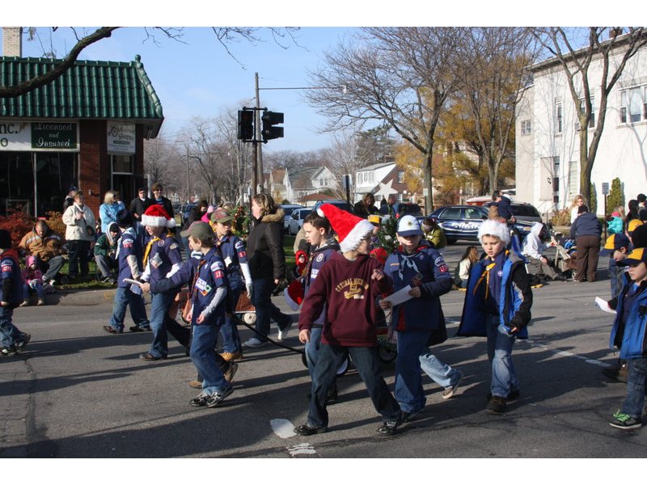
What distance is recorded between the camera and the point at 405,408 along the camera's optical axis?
245 inches

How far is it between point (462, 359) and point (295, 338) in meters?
2.59

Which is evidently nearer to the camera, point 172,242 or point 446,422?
point 446,422

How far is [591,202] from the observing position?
34.3m

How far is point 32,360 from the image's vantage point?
8656 mm

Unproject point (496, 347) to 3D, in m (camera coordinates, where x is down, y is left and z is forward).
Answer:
(0.98, -1.61, 6.60)

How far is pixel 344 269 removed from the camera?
18.9ft

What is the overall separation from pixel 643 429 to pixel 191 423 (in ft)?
12.7

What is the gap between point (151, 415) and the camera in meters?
6.46

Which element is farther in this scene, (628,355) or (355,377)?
(355,377)

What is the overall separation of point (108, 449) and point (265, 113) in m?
12.1

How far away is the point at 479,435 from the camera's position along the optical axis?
5.89 metres

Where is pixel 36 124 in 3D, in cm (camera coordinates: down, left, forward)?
(-319, 771, 1917)

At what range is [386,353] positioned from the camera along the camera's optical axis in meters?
8.16

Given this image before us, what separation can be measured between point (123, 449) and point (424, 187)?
3331 cm

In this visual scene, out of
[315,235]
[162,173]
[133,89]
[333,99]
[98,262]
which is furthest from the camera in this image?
[162,173]

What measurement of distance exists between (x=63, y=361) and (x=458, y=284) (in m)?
9.12

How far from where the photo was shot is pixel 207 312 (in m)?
6.59

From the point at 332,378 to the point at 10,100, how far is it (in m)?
16.0

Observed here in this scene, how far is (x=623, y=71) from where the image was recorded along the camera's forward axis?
33.2 meters

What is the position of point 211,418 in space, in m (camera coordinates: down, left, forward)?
(1.59, 1.01, 6.42)

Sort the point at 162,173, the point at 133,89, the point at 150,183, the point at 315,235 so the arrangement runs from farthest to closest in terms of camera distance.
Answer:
the point at 162,173 → the point at 150,183 → the point at 133,89 → the point at 315,235

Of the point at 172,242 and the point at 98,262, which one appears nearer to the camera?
the point at 172,242
